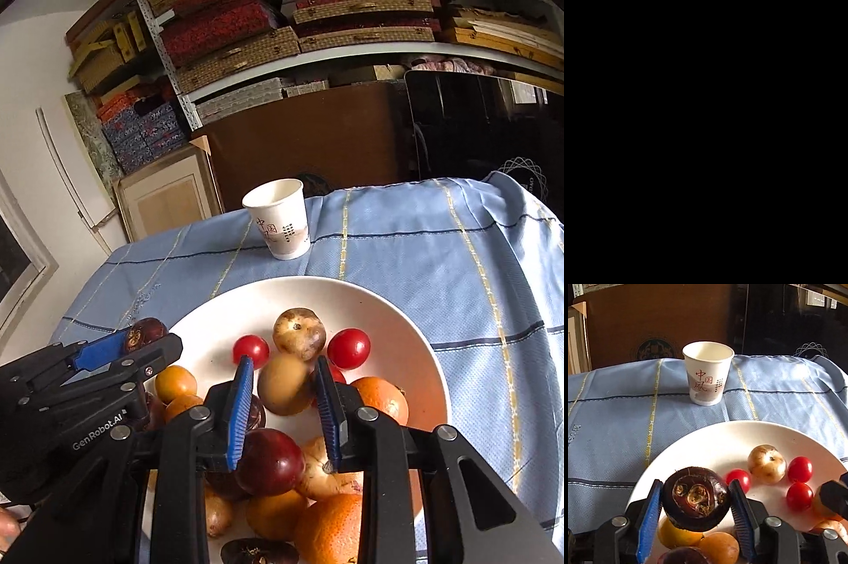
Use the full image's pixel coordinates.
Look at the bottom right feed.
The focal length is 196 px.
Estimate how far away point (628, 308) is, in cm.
82.7
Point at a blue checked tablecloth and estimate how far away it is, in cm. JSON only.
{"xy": [570, 433], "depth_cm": 25.9}
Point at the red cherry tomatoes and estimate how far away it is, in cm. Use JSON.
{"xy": [800, 470], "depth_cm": 19.0}
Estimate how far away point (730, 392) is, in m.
0.32
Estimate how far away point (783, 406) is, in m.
0.31
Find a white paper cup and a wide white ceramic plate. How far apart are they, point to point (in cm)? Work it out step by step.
White paper cup: at (708, 376), depth ≈ 26.0 cm
Wide white ceramic plate: at (717, 433), depth ≈ 22.3 cm
Offset in the image plane ≈ 8.0 cm
Depth offset = 26.0 − 22.3 = 3.7 cm
Straight-line distance = √(offset in the image plane² + depth offset²) = √(8.0² + 3.7²) = 8.8 cm
